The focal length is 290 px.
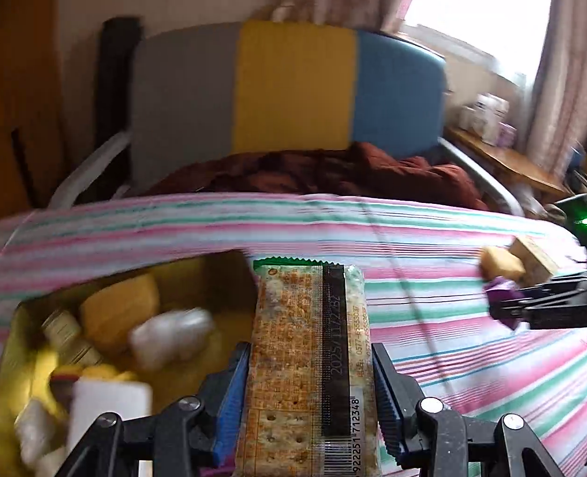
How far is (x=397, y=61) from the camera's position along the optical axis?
824mm

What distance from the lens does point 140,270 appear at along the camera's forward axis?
24.5cm

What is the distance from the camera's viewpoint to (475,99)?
1.14m

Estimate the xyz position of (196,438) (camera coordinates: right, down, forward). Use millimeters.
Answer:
(-27, 53, 61)

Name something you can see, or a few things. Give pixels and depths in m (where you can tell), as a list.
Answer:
- yellow cake [121,314]: 0.206 m
- brown cloth [334,173]: 0.764 m
- chair [292,91]: 0.835 m
- striped tabletop [427,321]: 0.283 m
- open box [7,367]
- cracker pack [308,367]: 0.097 m

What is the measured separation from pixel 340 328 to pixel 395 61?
1031 millimetres

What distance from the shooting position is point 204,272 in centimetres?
27.2

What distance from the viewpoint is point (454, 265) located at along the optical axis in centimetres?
36.6

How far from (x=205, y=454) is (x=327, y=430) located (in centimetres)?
4.2

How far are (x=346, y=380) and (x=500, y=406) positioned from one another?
0.24 meters

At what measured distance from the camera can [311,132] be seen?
896 millimetres

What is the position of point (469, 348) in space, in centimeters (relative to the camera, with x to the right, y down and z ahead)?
(19.3, 11.5, 25.4)

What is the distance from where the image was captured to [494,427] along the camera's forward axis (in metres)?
0.06

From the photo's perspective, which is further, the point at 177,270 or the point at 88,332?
the point at 177,270

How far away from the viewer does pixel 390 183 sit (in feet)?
2.15

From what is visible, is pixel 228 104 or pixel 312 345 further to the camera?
pixel 228 104

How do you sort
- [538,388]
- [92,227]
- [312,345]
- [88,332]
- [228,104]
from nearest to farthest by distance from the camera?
1. [312,345]
2. [88,332]
3. [538,388]
4. [92,227]
5. [228,104]

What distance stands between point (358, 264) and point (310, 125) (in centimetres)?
67.4
